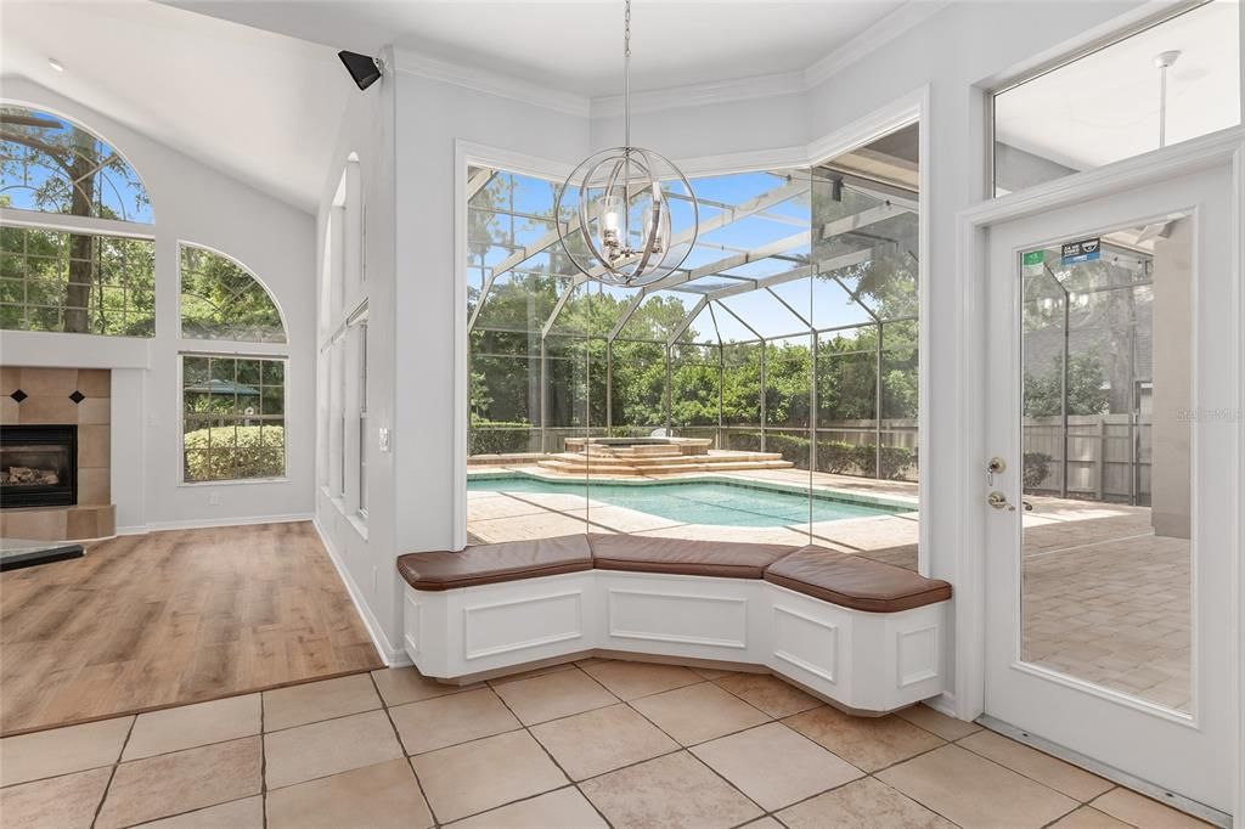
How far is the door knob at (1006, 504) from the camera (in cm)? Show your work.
Opposite edges: (986, 497), (1033, 509)
Actual span: about 20.2 cm
Span in the image = sqrt((1033 - 986)^2 + (509 - 497)^2) = 49 px
Focal length: about 630 px
Distance from the camera = focal length * actual span / span in the image = 630 * 20.2 / 49 = 259.7 cm
